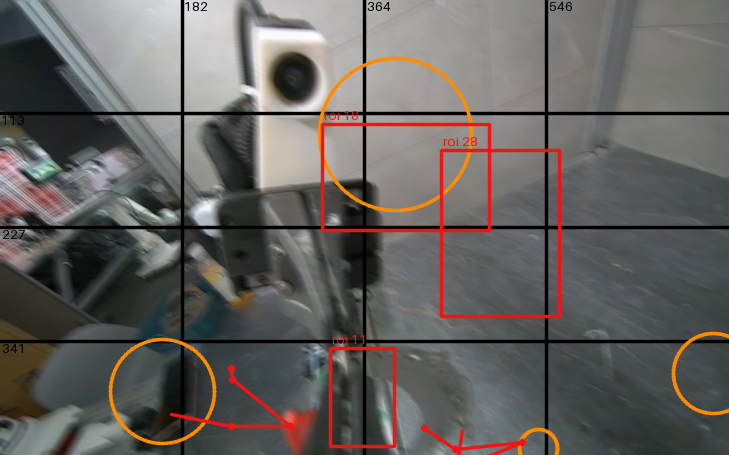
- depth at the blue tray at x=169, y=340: 674 millimetres
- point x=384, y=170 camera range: 671 millimetres
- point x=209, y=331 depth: 677 millimetres
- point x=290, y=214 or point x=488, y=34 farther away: point x=488, y=34
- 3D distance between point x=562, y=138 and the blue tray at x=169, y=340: 1170 millimetres
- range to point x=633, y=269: 422 millimetres
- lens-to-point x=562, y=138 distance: 696 millimetres
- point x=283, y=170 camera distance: 146 millimetres
